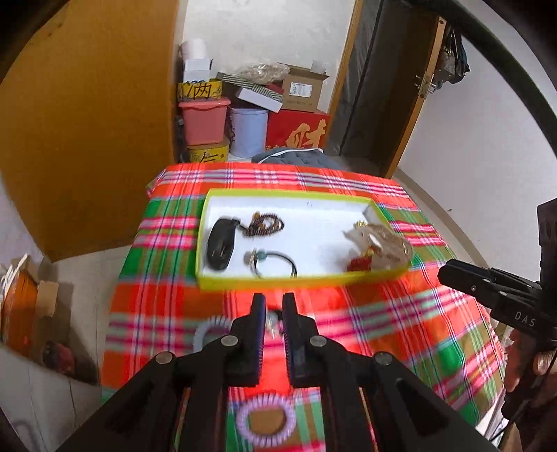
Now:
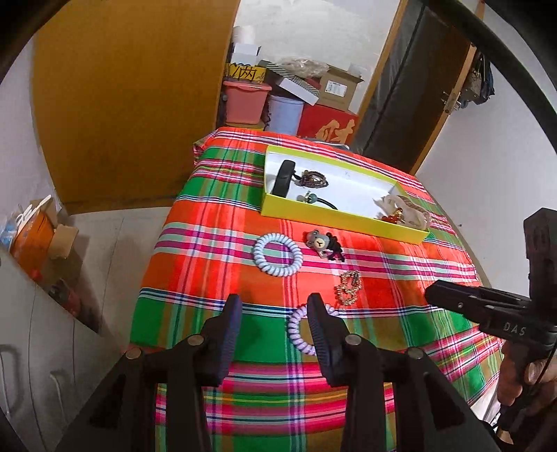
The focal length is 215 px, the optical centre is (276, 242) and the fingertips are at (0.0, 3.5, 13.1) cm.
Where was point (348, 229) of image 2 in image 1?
[308, 287]
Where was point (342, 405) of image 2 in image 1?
out of view
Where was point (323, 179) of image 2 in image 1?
[277, 221]
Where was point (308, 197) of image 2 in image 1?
[255, 256]
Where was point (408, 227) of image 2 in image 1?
[384, 269]
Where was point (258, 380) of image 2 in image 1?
out of view
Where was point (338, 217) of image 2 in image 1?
[291, 282]
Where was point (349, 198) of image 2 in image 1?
[311, 237]
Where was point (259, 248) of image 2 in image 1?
[198, 338]
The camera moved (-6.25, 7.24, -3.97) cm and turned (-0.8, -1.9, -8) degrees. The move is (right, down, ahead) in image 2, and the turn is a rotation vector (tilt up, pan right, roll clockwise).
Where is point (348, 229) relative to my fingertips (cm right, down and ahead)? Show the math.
In image 1: (308, 287)
Lens distortion: small
Without the rotation = (308, 287) rotated by (0.8, 1.9, 8) degrees = (309, 289)
Disparity in y = 289 - 229 = 60 px
Pixels from centre = 289 - 242 = 47 px
Depth = (focal length * move down - pixels from centre * move ahead) / disparity = (215 * 7.24 - 47 * (-3.97)) / 60 = (1556.6 - (-186.59)) / 60 = 1743.19 / 60 = 29.1 cm
Right of the camera ~ 10.3 cm
Down from the camera ~ -1.8 cm
Offset = (right, down, depth) - fingertips = (10.3, -1.8, 29.1) - (0.0, 3.5, 13.1) = (10.3, -5.3, 16.0) cm
If I closed now, would that point be between the fingertips? no
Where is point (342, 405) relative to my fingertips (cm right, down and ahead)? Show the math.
In image 1: out of view, so can't triangulate
Estimated depth ~ 13.8 cm
Right of the camera ~ 5.7 cm
Down from the camera ~ 14.0 cm
Offset = (right, down, depth) - fingertips = (5.7, 14.0, 13.8) - (0.0, 3.5, 13.1) = (5.7, 10.5, 0.7) cm
If I closed now, would that point be between the fingertips? no
